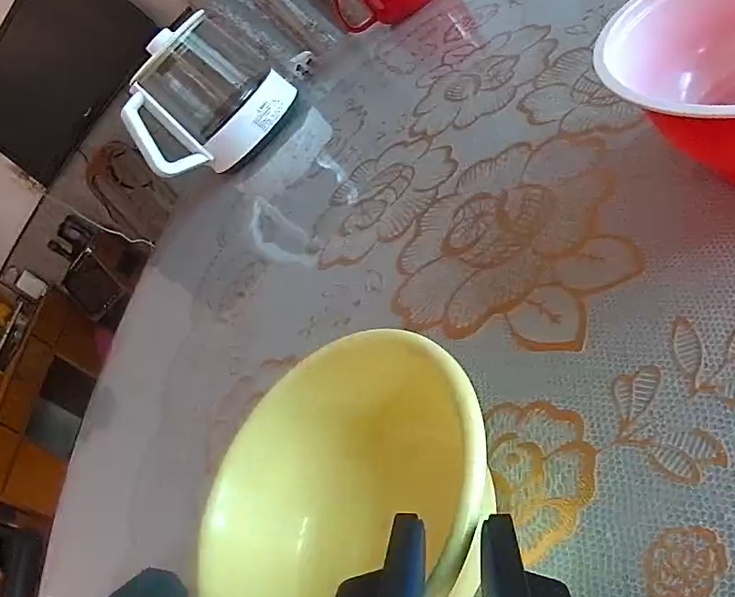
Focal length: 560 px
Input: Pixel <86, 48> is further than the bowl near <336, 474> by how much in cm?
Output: 162.1
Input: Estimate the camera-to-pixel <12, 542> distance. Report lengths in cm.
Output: 207.7
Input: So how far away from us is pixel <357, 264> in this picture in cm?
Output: 30.5
